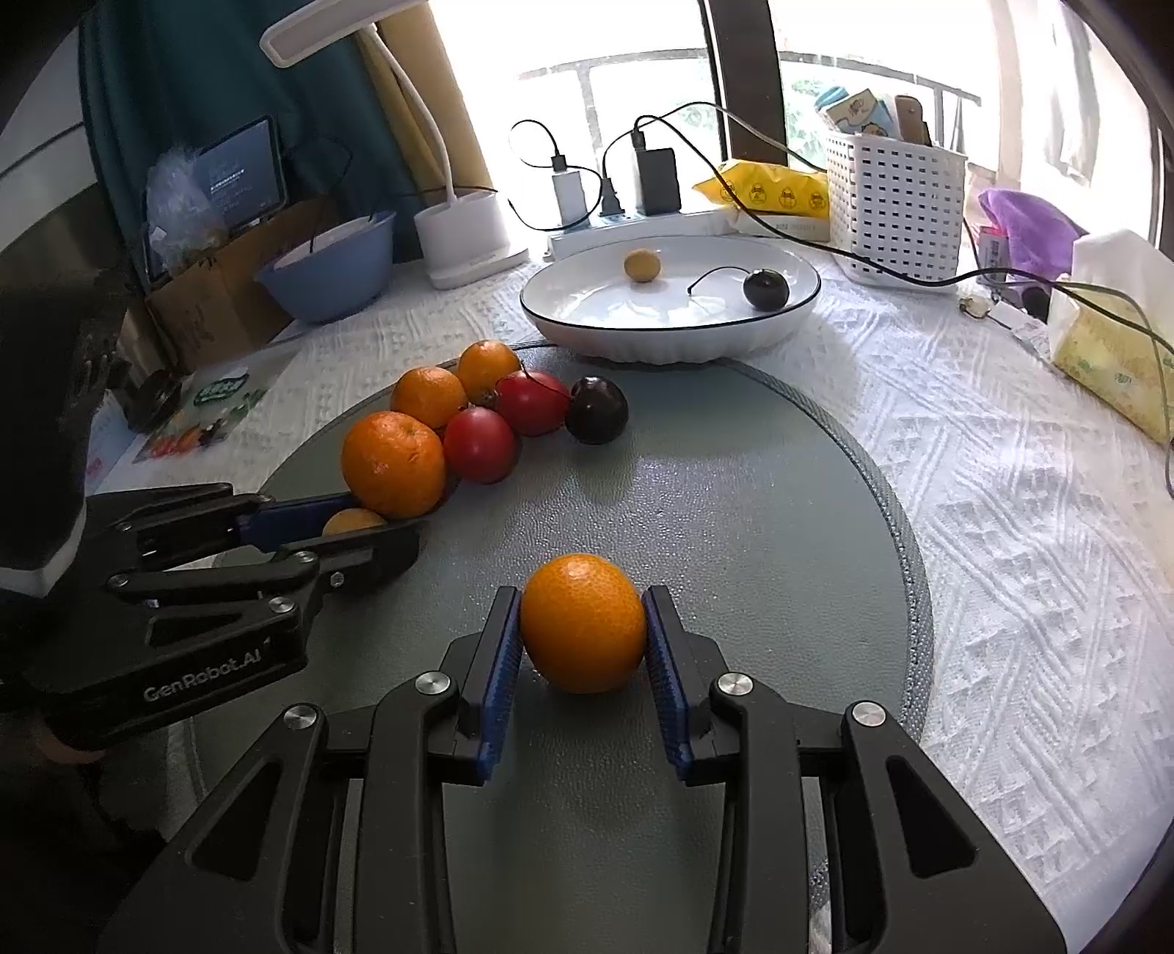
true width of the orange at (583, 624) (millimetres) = 30
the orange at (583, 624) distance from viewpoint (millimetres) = 99
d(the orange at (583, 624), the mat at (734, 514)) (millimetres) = 75
